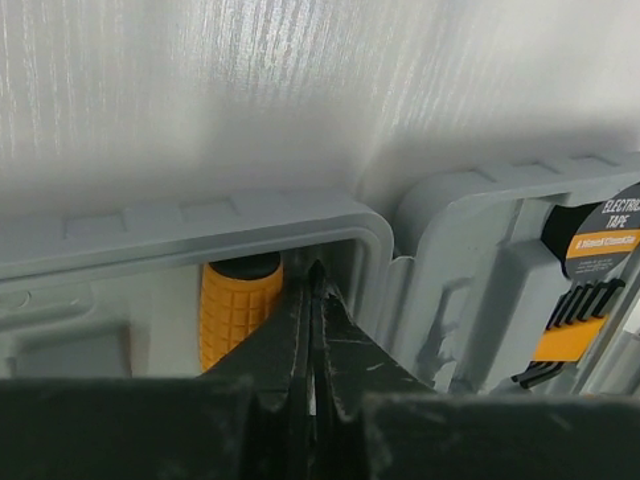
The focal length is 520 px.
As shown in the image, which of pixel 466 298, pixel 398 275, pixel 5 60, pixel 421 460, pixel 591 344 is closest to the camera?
pixel 421 460

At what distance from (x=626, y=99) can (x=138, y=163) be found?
162 millimetres

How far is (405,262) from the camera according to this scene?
0.495 ft

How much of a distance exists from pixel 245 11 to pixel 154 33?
0.067 feet

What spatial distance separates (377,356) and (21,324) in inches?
3.62

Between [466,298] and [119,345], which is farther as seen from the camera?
[466,298]

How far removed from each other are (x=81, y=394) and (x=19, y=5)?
9.2cm

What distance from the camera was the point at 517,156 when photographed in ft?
0.56

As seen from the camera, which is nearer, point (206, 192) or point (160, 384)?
point (160, 384)

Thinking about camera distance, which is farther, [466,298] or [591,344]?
[591,344]

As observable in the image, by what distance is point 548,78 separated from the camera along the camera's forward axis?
0.517 feet

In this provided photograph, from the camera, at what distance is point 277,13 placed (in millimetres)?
115

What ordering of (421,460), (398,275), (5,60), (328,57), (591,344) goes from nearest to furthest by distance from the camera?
(421,460), (5,60), (328,57), (398,275), (591,344)

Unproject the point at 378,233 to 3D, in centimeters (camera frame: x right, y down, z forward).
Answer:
(1.5, -0.2, 13.7)

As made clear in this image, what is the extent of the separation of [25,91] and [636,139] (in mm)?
199

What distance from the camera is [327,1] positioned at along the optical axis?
0.386ft

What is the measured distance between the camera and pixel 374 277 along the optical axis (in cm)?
14.5

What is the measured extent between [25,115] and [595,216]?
172mm

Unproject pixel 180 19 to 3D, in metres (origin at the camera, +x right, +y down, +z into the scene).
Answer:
(-0.030, -0.047, 0.107)

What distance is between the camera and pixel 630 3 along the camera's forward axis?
0.15 metres

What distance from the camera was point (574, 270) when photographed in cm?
19.1

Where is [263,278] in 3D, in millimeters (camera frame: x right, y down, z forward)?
(-14, 9, 127)

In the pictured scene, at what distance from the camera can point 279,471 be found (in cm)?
5.4
